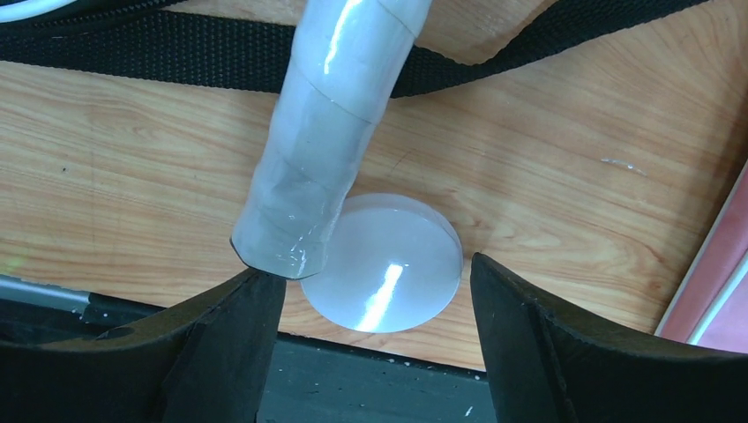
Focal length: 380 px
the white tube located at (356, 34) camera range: 3.2 inches
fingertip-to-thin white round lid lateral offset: 0.1 inches to the right
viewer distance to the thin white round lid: 5.8 inches
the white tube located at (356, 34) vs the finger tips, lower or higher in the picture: higher
